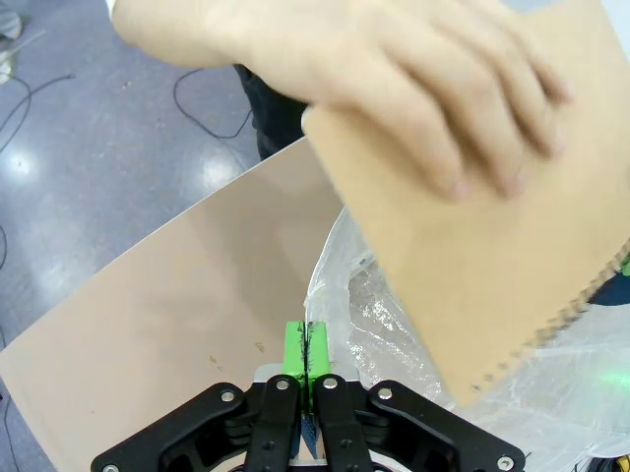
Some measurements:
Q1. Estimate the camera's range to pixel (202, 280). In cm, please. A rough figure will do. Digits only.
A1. 41

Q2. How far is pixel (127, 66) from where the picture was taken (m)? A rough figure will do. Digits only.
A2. 1.37

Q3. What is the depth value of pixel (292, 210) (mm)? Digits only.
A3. 438

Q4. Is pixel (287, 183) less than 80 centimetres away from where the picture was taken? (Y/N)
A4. Y.

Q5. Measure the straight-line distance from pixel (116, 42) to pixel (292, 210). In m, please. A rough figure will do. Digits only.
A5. 1.64

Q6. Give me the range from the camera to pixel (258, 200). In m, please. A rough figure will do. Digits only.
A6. 0.44

